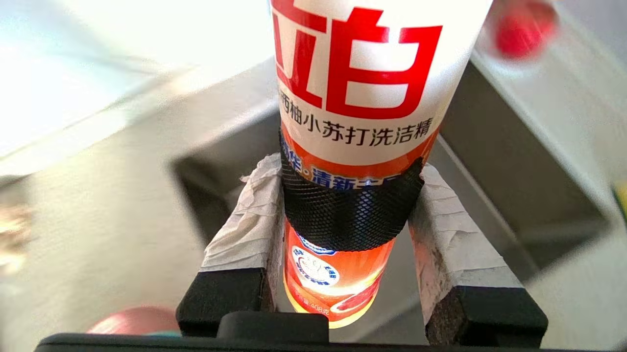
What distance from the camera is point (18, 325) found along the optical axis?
0.407m

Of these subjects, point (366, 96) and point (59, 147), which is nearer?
point (366, 96)

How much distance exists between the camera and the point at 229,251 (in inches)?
3.48

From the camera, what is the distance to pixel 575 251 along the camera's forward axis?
43.3 centimetres

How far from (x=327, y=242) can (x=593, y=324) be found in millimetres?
461

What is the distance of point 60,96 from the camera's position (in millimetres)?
413

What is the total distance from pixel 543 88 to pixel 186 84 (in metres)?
0.559

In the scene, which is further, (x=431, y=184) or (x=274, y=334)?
(x=431, y=184)

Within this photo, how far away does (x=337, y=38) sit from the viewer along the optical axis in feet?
0.220

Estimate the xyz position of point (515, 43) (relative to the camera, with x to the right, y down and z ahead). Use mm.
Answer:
(311, -211, 488)

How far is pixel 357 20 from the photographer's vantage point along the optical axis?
63 millimetres

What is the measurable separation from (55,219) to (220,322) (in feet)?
1.719

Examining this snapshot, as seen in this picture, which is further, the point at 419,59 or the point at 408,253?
the point at 408,253

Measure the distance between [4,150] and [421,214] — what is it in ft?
1.875

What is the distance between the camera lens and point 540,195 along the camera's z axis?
0.528 meters

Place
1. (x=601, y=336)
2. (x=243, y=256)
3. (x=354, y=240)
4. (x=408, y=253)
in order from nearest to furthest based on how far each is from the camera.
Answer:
(x=243, y=256), (x=354, y=240), (x=601, y=336), (x=408, y=253)

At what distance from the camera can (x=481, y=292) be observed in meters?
0.079

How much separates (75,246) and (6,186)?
0.145 meters

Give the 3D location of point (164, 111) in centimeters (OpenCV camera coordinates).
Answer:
(-23.7, -10.8, 50.0)

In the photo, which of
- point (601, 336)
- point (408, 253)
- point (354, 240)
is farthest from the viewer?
point (408, 253)

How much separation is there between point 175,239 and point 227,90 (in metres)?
0.242

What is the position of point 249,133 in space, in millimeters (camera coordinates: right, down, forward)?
(-104, -74, 508)

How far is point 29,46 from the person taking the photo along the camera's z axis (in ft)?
1.150
